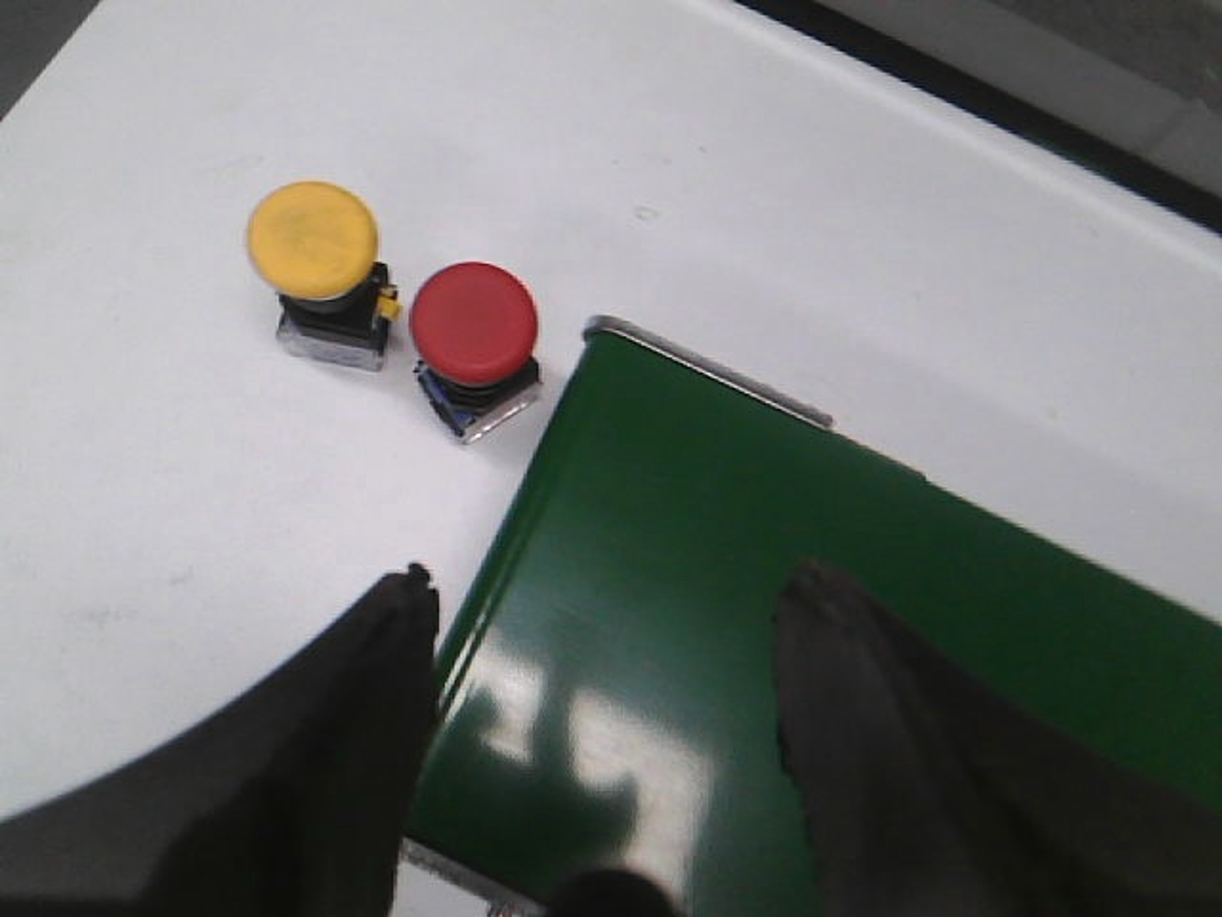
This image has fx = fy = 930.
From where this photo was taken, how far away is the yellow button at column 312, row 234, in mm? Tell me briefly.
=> It's roughly 280 mm from the lens.
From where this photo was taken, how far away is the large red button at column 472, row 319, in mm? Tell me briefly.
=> It's roughly 277 mm from the lens.
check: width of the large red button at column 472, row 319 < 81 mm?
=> yes
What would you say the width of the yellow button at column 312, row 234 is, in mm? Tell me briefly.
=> I'd estimate 37 mm.
